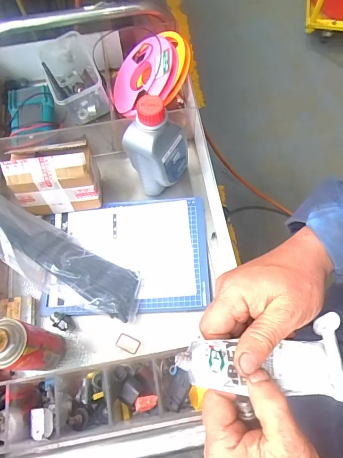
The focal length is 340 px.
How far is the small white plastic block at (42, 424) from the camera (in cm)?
46.6
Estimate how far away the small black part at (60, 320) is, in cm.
60.0
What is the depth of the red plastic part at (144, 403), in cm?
51.5
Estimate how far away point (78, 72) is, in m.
0.705
